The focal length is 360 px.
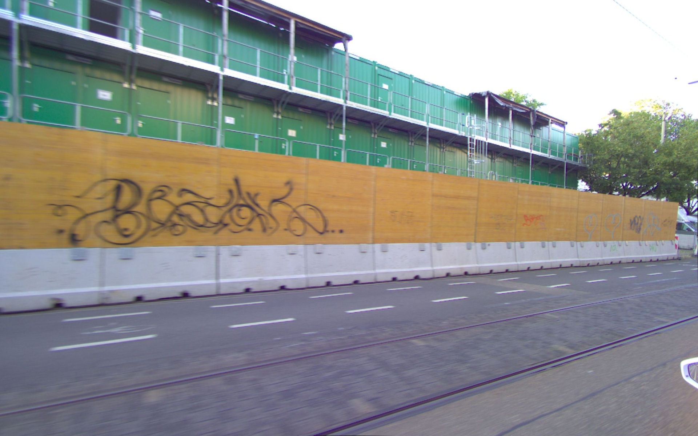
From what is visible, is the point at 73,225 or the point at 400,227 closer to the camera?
the point at 73,225

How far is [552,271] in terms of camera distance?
11.9m

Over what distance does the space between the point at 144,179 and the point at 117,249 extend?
1343mm

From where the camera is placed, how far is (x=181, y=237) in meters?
7.26

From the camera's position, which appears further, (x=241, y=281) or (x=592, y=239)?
(x=592, y=239)

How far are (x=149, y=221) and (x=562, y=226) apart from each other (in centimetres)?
1447

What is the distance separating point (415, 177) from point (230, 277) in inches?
225

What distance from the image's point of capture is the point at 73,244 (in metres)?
6.33

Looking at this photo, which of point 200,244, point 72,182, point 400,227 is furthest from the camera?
point 400,227

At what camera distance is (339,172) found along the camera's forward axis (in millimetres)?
9066

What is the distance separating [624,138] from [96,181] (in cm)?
3339

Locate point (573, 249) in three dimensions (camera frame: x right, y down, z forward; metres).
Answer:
(9.09, 1.14, 14.70)

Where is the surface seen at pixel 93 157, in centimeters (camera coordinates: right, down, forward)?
(-465, -110, 644)

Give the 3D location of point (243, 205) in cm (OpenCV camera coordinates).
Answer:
(-240, -33, 793)

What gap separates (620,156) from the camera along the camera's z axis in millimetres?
26559

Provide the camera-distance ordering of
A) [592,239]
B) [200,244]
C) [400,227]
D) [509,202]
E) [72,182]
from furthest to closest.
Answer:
[592,239], [509,202], [400,227], [200,244], [72,182]

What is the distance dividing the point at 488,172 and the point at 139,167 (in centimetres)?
2034

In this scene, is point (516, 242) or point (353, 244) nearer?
point (353, 244)

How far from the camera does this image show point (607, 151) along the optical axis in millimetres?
26190

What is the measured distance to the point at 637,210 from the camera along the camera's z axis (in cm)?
1779

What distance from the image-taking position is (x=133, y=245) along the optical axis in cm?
680

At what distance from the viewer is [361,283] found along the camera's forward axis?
9.28 metres

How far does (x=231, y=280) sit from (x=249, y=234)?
3.40 ft
